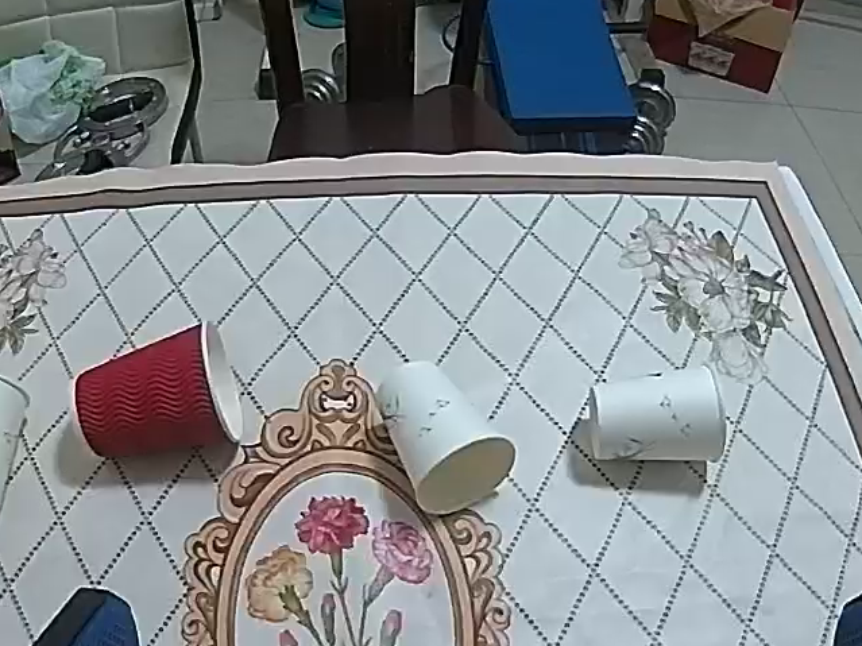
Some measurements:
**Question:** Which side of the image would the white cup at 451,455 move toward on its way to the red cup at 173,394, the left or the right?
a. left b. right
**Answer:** a

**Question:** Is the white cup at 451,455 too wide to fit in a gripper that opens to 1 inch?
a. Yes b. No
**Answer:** a

